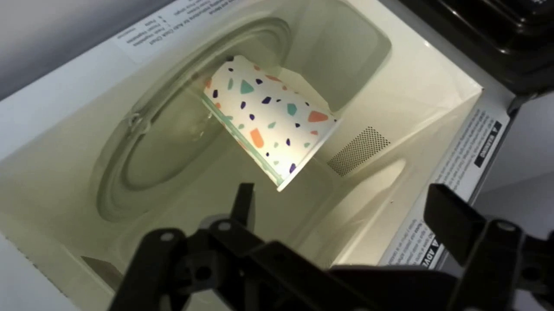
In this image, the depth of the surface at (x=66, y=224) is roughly 27 cm.
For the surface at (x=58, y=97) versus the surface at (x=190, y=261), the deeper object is the surface at (x=58, y=97).
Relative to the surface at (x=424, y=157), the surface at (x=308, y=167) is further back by 27 cm.
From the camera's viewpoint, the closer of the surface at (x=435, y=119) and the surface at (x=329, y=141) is the surface at (x=435, y=119).
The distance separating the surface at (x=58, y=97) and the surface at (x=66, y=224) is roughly 13 cm.
